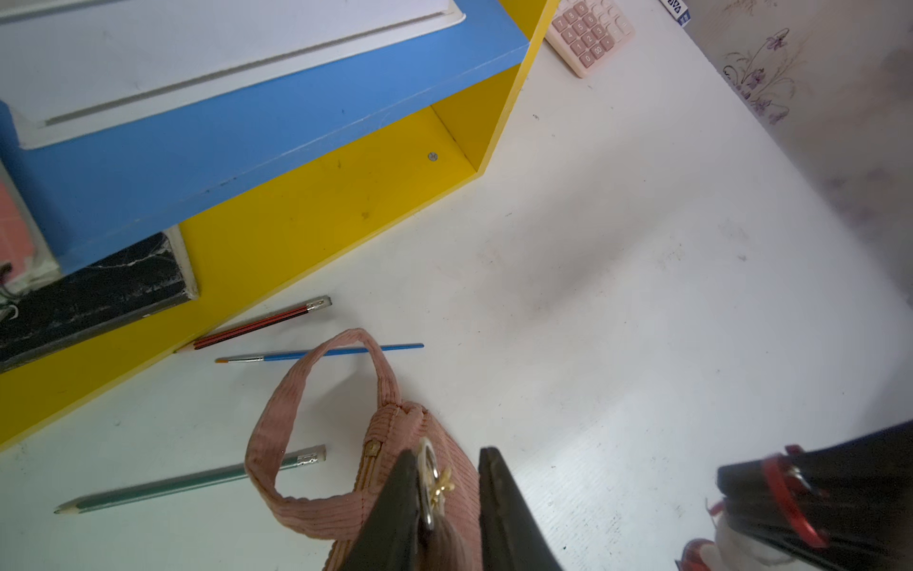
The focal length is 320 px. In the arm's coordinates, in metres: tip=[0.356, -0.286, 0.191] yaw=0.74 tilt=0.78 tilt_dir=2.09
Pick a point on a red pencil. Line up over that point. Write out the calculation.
Red pencil: at (262, 323)
Where the gripper would land: (409, 414)
Offset right in the picture ≈ -0.118 m
Offset up in the picture ≈ 0.065 m
Picture right, in the arm's axes = (cos(yaw), sin(yaw)) = (cos(0.74), sin(0.74)) = (0.738, 0.674)
Picture up, in the arm's axes = (-sin(yaw), cos(yaw)) = (-0.674, 0.738)
Move = offset right * picture right + offset up * picture up = -0.118 * (0.738, 0.674) + 0.065 * (-0.674, 0.738) = (-0.131, -0.032) m
Goal = tip + move = (0.356, -0.286) + (-0.131, -0.032) = (0.225, -0.318) m
Length of the move = sqrt((-0.131)^2 + (-0.032)^2) = 0.135 m
Lined up before moving (within 0.02 m)? 0.135 >= 0.02, so no
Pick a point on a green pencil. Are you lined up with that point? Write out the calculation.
Green pencil: at (187, 481)
Where the gripper would land: (409, 414)
Offset right in the picture ≈ -0.155 m
Offset up in the picture ≈ -0.042 m
Picture right, in the arm's axes = (cos(yaw), sin(yaw)) = (cos(0.74), sin(0.74)) = (0.738, 0.674)
Picture up, in the arm's axes = (-sin(yaw), cos(yaw)) = (-0.674, 0.738)
Move = offset right * picture right + offset up * picture up = -0.155 * (0.738, 0.674) + (-0.042) * (-0.674, 0.738) = (-0.086, -0.135) m
Goal = tip + move = (0.356, -0.286) + (-0.086, -0.135) = (0.270, -0.421) m
Length of the move = sqrt((-0.086)^2 + (-0.135)^2) = 0.160 m
Lined up (within 0.02 m)? 0.160 >= 0.02, so no
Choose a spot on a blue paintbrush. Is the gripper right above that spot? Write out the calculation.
Blue paintbrush: at (347, 350)
Where the gripper would land: (409, 414)
Offset right in the picture ≈ -0.050 m
Offset up in the picture ≈ 0.046 m
Picture right, in the arm's axes = (cos(yaw), sin(yaw)) = (cos(0.74), sin(0.74)) = (0.738, 0.674)
Picture up, in the arm's axes = (-sin(yaw), cos(yaw)) = (-0.674, 0.738)
Move = offset right * picture right + offset up * picture up = -0.050 * (0.738, 0.674) + 0.046 * (-0.674, 0.738) = (-0.068, 0.000) m
Goal = tip + move = (0.356, -0.286) + (-0.068, 0.000) = (0.288, -0.286) m
Length of the move = sqrt((-0.068)^2 + 0.000^2) = 0.068 m
Lined up (within 0.02 m)? 0.068 >= 0.02, so no
